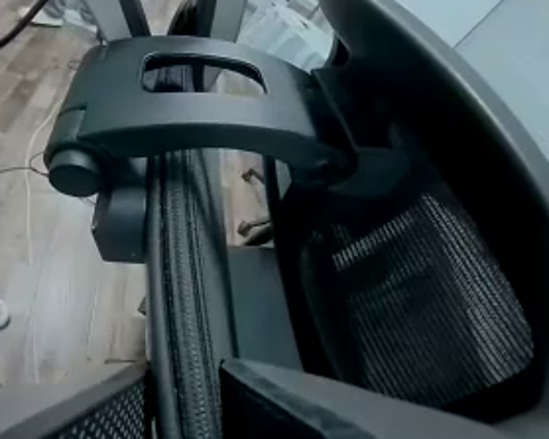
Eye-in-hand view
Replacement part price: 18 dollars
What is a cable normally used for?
Carrying power or data

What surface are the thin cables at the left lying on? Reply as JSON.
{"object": "thin cables", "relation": "on", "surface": "floor"}

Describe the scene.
A close view shows dark office-chair-like parts, with a curved bracket that has a slot through it and a panel of black mesh. A dark strip runs down the middle of the view. Behind it is a light wood-look floor with thin cables on it.

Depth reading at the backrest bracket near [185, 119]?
10.8cm

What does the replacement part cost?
The replacement part costs 18 dollars.

